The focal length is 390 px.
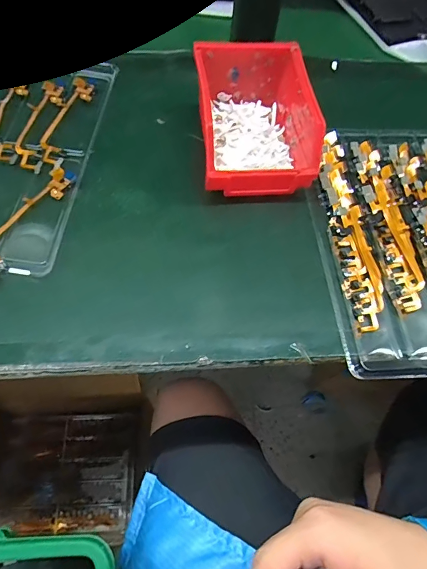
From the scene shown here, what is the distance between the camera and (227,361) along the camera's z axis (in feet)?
0.99

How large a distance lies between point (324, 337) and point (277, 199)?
149mm

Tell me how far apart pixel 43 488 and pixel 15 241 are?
655mm

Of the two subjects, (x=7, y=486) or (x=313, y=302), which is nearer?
(x=313, y=302)

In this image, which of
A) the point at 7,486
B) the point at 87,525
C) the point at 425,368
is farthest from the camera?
the point at 7,486

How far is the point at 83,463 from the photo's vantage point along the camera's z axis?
79.6 cm

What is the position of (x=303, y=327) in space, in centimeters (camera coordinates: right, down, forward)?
(7.6, 3.6, 32.4)

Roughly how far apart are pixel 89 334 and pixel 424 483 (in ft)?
1.56

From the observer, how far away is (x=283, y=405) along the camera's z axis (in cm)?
100.5

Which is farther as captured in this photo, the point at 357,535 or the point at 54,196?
the point at 54,196

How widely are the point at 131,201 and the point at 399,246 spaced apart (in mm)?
258

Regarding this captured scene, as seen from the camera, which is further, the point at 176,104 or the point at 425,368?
the point at 176,104

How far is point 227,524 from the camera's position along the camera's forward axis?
1.606ft

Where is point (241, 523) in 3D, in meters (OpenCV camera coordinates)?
(0.036, 0.305, 0.493)

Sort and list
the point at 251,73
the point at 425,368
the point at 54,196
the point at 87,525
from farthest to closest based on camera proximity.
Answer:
the point at 87,525, the point at 251,73, the point at 54,196, the point at 425,368

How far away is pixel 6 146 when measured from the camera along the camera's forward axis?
386 millimetres

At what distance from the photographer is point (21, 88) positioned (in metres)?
0.43

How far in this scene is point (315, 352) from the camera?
312 millimetres

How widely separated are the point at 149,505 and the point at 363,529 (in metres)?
0.30

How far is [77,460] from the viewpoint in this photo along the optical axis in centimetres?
80.0

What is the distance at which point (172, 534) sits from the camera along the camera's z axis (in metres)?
0.41

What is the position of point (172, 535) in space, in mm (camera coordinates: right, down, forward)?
(-44, 265, 407)

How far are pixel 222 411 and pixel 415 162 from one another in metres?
0.38
